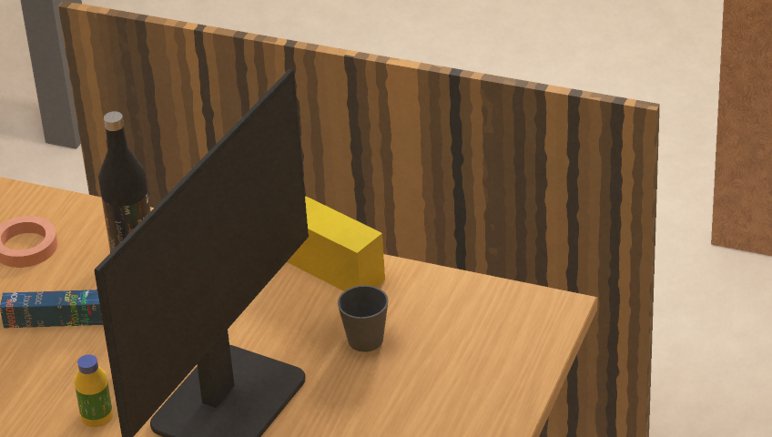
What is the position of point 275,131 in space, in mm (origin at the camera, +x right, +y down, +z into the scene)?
(-166, -130, 3398)

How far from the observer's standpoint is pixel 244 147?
3.324 metres

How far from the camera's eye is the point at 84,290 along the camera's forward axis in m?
3.671

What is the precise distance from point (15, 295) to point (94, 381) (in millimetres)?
309

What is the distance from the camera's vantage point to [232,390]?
138.55 inches

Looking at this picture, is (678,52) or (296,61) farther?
(678,52)

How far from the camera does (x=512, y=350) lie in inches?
140.70

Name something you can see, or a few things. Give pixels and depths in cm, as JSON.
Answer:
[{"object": "cup", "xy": [363, 316], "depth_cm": 361.7}, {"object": "monitor", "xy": [208, 284], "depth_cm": 333.6}]

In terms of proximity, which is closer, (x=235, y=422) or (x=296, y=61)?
(x=235, y=422)

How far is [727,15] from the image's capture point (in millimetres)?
4539

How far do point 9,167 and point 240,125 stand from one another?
2.072 m

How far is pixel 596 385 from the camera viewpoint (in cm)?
421.8

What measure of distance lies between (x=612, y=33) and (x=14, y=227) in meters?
2.142

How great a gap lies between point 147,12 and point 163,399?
2580 millimetres

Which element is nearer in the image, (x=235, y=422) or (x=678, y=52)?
(x=235, y=422)

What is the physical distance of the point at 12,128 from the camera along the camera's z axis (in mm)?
5379

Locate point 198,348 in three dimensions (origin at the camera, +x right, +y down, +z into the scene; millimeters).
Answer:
(-278, 192, 3364)

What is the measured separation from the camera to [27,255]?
3.784 m
